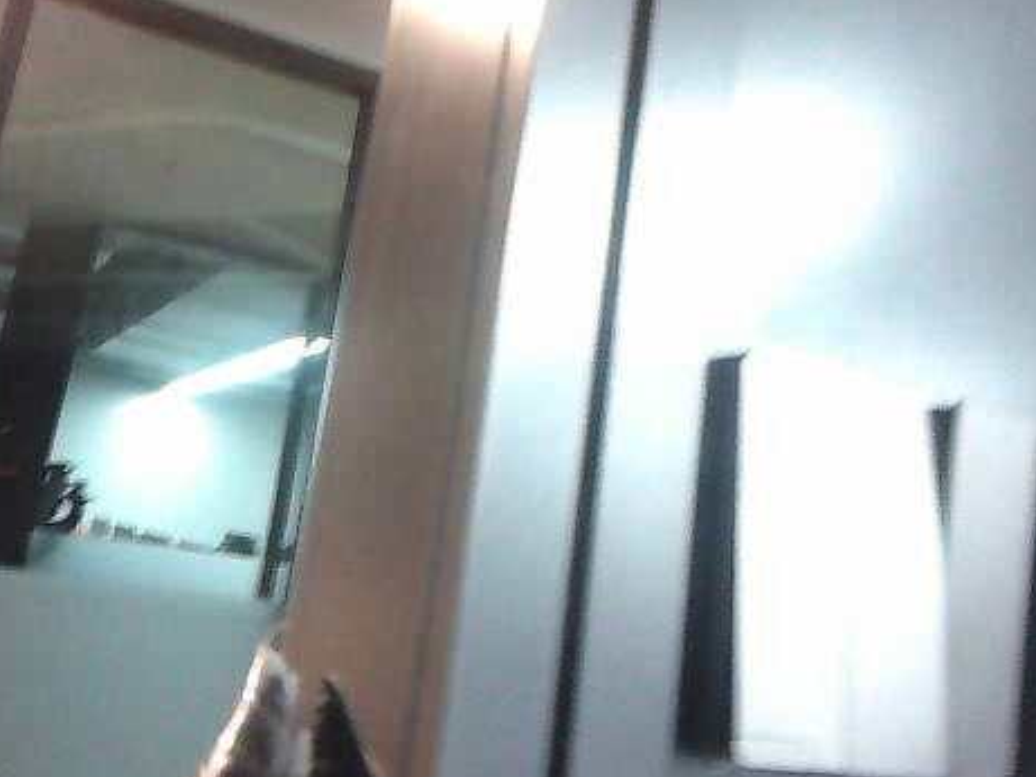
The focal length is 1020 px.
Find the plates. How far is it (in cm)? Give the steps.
Position in the image: (839, 558)
Endpoints: (840, 364), (840, 773)
Size in the image = 773 - 364 = 409 px
Physical size ~ 8.8 cm
Distance = focal length * physical size / size in the image = 1020 * 8.8 / 409 = 21.9 cm
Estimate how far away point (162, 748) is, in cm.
228.4
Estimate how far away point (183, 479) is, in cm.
256.7
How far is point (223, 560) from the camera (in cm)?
256.4
